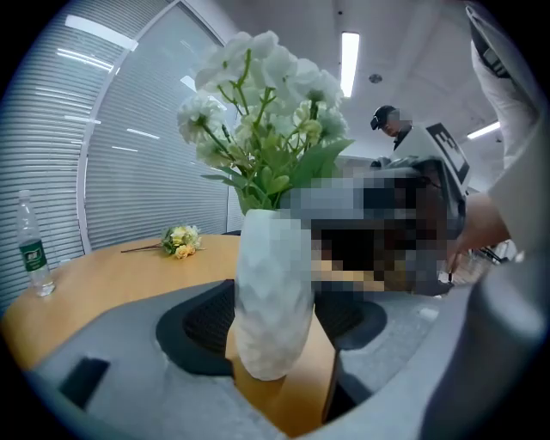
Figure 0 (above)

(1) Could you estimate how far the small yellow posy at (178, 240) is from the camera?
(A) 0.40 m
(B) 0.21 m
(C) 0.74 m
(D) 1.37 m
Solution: A
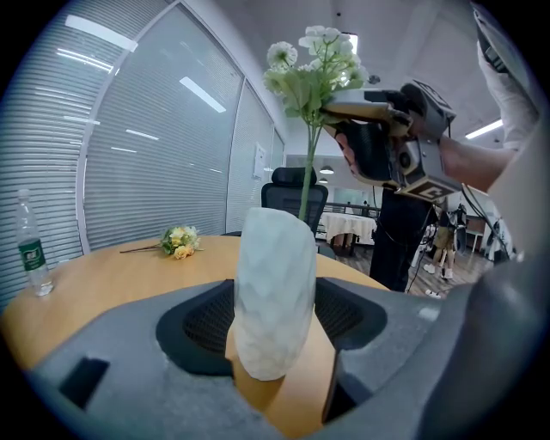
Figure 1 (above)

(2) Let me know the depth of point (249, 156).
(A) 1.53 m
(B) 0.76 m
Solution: A
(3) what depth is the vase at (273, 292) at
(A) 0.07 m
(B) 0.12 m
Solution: A
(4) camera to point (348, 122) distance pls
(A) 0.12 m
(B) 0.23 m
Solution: A
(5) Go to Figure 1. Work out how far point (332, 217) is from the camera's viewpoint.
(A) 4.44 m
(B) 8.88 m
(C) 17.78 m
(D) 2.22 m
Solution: D
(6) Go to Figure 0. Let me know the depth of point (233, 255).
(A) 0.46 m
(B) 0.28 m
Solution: A
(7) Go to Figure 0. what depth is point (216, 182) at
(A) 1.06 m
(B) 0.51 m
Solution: A
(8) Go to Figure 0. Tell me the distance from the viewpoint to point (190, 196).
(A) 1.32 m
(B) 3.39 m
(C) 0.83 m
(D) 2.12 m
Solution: C
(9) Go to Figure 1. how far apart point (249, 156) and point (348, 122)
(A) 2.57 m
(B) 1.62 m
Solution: B
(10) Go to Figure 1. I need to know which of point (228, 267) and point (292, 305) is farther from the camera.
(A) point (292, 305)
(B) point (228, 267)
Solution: B
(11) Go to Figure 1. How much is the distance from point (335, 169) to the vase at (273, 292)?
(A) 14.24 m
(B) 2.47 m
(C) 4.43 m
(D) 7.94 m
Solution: C
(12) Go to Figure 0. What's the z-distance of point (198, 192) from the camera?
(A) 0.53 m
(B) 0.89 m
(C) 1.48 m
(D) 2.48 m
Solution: B
